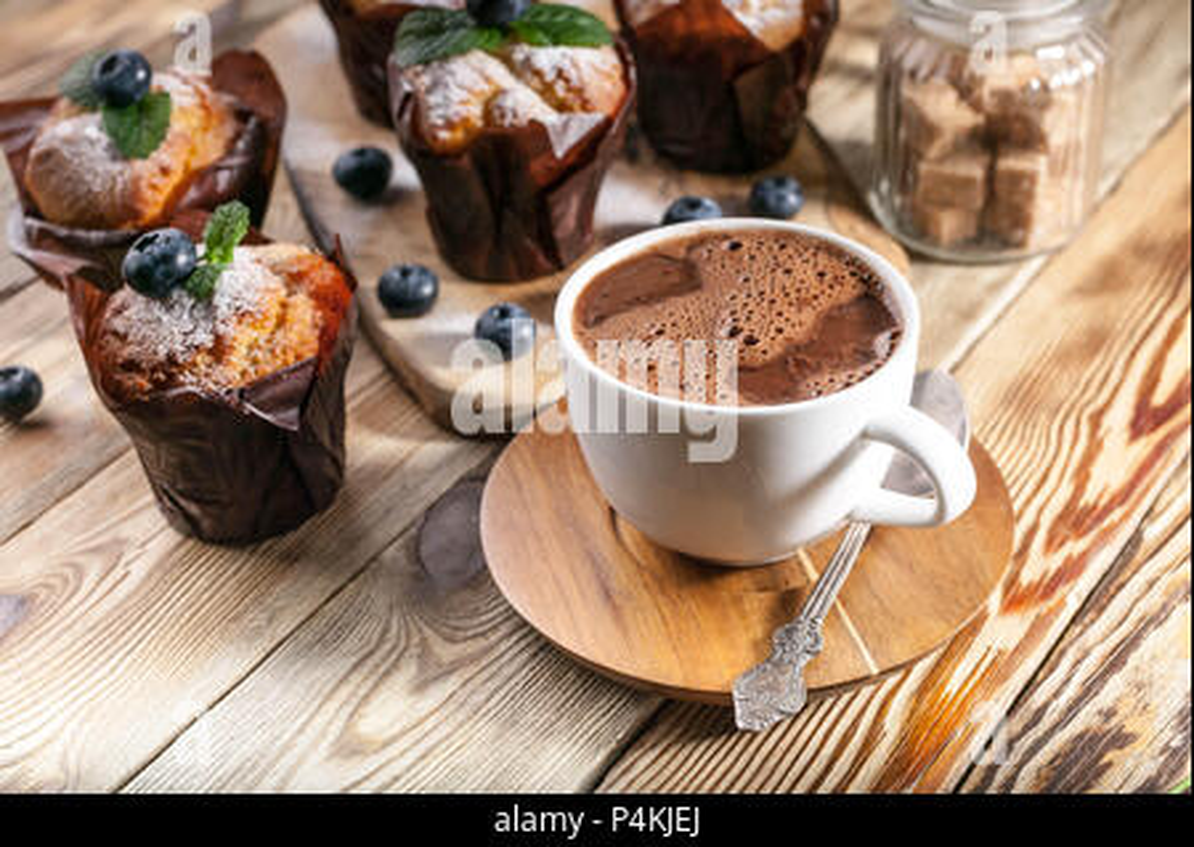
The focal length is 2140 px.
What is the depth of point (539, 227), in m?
0.719
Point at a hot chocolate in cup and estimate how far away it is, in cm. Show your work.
Pixel: (741, 428)
Endpoints: (561, 311), (975, 481)
Span in the image = √((975 − 561)² + (481 − 311)²) = 448 px
Real span ≈ 11.9 cm
Depth = focal length × real span ÷ span in the image = 2140 × 11.9 ÷ 448 = 56.8 cm
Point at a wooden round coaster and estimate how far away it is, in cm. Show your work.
Pixel: (715, 604)
Endpoints: (486, 556), (980, 604)
Span in the image = √((980 − 486)² + (604 − 556)²) = 496 px
Real span ≈ 13.6 cm
Depth = focal length × real span ÷ span in the image = 2140 × 13.6 ÷ 496 = 58.7 cm
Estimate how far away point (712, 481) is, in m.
0.562
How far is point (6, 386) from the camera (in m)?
0.672
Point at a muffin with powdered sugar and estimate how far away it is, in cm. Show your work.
Pixel: (226, 373)
Endpoints: (181, 216), (271, 535)
Span in the image = √((271 − 181)² + (535 − 216)²) = 331 px
Real span ≈ 9.5 cm
Depth = focal length × real span ÷ span in the image = 2140 × 9.5 ÷ 331 = 61.4 cm
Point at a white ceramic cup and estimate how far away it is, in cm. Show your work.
Pixel: (773, 444)
Endpoints: (571, 407), (975, 481)
Span in the image = √((975 − 571)² + (481 − 407)²) = 411 px
Real span ≈ 10.8 cm
Depth = focal length × real span ÷ span in the image = 2140 × 10.8 ÷ 411 = 56.2 cm
